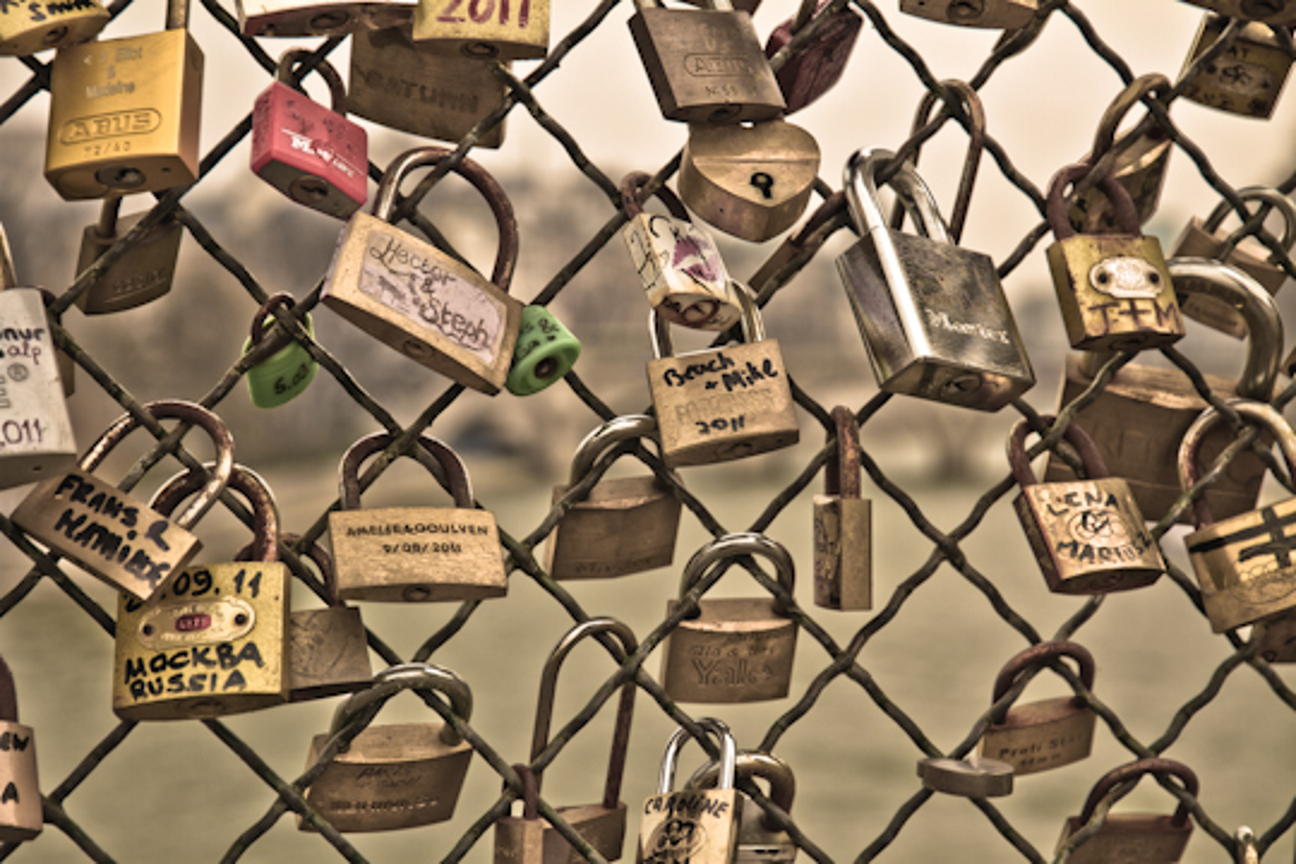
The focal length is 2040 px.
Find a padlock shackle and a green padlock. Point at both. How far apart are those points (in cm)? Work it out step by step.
Padlock shackle: pixel (620, 706), depth ≈ 59.7 cm
Green padlock: pixel (279, 363), depth ≈ 55.2 cm
Gap in the image plane ≈ 13.5 cm
Depth gap = 59.7 - 55.2 = 4.5 cm
Straight-line distance = √(gap in the image plane² + depth gap²) = √(13.5² + 4.5²) = 14.2 cm
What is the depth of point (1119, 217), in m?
0.596
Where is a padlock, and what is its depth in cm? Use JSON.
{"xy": [1174, 404], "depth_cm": 63.4}
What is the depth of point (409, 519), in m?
0.537
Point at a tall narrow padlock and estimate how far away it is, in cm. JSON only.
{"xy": [927, 301], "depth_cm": 55.1}
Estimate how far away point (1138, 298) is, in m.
0.571
